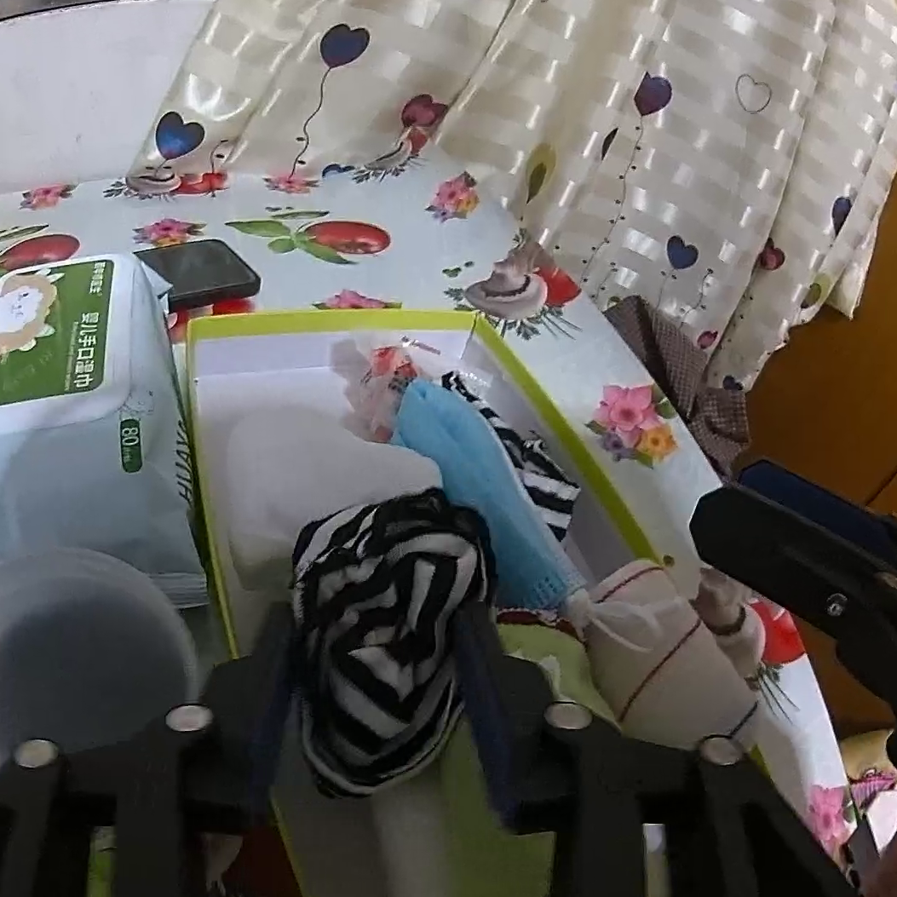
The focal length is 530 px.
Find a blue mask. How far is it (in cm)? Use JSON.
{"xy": [439, 426], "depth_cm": 16.6}
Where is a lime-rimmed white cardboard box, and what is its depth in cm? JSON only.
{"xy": [259, 360], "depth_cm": 24.3}
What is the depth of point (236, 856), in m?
0.120
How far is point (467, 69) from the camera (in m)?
0.372
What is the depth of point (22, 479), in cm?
12.1
